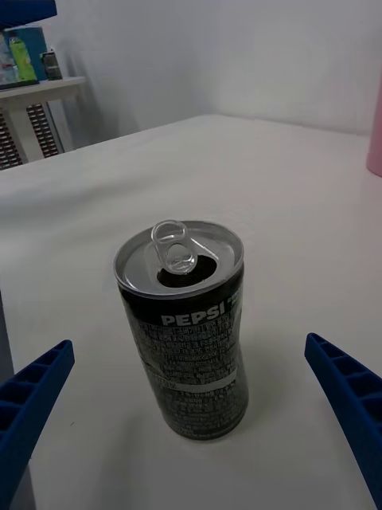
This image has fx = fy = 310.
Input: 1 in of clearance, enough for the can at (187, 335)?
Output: Nope
